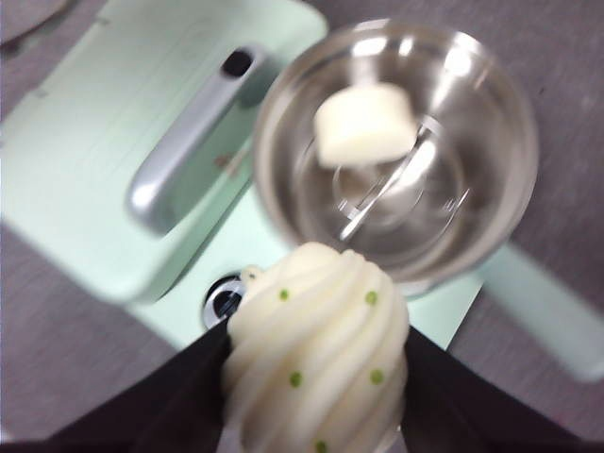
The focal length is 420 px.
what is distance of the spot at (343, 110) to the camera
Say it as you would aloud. twenty-six centimetres
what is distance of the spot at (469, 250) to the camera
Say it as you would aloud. twenty-two centimetres
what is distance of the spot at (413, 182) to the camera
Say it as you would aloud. twenty-eight centimetres
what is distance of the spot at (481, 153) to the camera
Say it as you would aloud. twenty-five centimetres
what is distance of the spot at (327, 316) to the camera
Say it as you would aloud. ten centimetres
